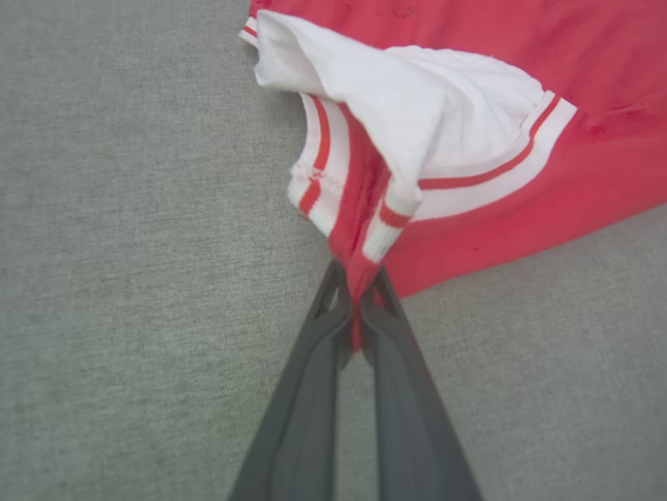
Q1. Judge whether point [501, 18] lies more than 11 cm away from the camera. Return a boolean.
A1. true

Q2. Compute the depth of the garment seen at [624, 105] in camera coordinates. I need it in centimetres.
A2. 18.8 cm

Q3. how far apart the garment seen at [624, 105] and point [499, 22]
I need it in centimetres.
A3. 9.7 cm

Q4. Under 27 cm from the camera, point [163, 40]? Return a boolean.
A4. true

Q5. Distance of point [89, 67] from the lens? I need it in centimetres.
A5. 18.4 cm

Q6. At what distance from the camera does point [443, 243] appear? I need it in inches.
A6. 5.8 in

